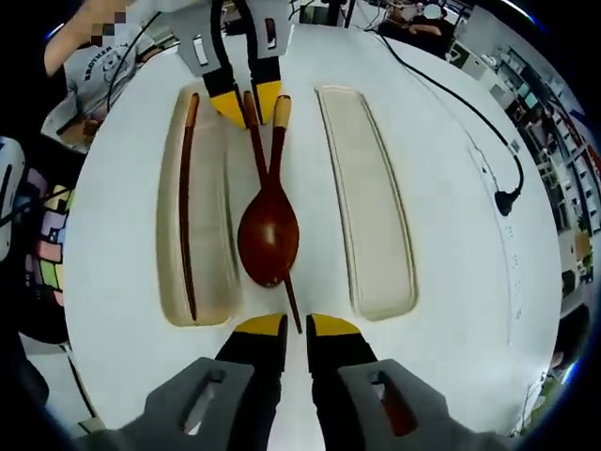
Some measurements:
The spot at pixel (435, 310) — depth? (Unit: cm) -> 12.4 centimeters
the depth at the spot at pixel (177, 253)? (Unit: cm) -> 12.6 centimeters
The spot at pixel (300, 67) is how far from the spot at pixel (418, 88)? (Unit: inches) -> 7.7 inches
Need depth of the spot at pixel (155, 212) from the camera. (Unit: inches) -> 5.3 inches
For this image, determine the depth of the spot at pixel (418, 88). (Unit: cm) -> 22.3 centimeters
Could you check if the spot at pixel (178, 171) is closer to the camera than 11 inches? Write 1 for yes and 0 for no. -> 1
